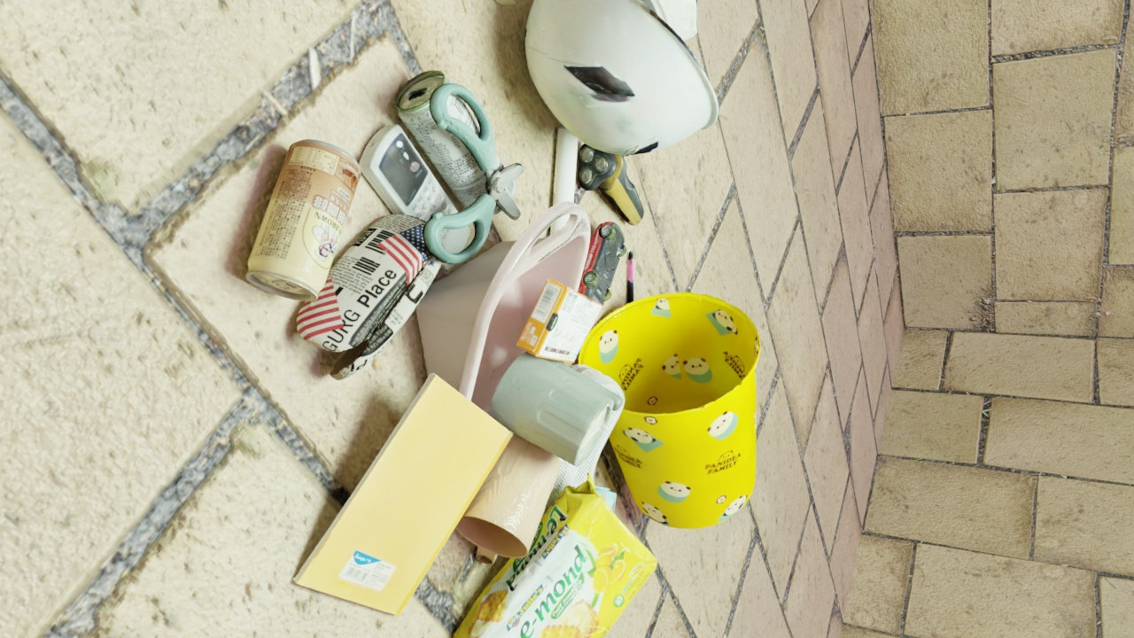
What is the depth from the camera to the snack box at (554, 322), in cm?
85.9
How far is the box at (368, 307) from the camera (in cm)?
70.3
